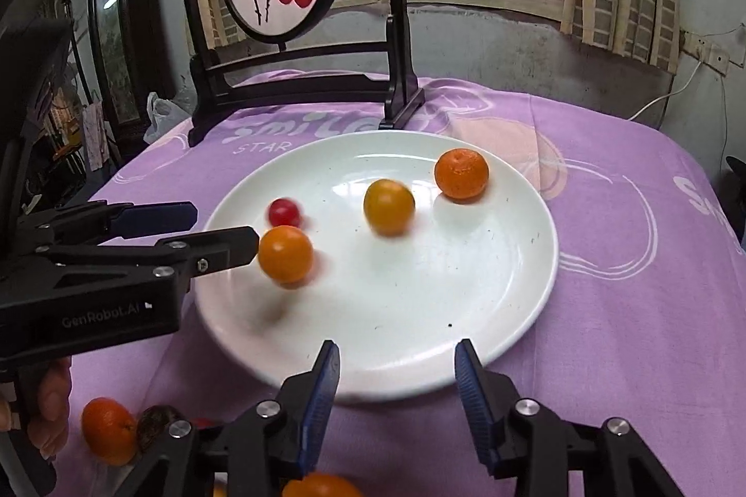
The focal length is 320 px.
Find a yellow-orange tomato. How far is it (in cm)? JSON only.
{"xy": [388, 206], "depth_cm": 21.8}
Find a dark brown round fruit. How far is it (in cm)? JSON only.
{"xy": [157, 426], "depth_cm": 12.6}
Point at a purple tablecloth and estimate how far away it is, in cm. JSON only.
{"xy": [634, 344], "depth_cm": 15.7}
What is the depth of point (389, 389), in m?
0.13
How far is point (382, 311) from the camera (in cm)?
19.2
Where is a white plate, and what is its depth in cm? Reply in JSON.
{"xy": [512, 292], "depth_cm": 18.4}
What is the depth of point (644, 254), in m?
0.20
